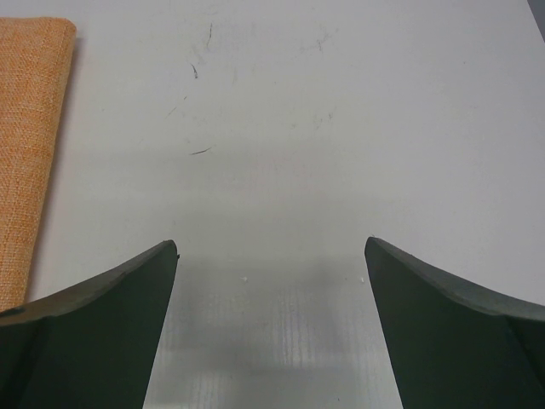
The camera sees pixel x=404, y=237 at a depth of 8.2 inches.
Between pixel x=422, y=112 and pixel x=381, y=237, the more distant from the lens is pixel x=422, y=112.
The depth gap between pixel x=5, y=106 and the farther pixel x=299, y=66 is 2.0 inches.
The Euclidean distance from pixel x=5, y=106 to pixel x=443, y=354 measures 10.3 inches.
